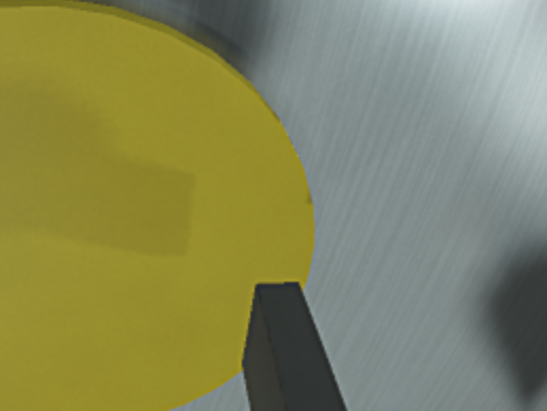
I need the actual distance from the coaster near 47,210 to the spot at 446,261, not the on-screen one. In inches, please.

3.3 inches

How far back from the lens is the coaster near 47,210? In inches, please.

4.5 inches

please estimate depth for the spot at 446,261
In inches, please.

5.8 inches

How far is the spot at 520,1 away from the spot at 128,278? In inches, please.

3.5 inches

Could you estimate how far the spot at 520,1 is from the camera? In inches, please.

4.5 inches

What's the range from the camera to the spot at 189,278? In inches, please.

5.1 inches

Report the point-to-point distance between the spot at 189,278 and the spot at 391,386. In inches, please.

2.7 inches

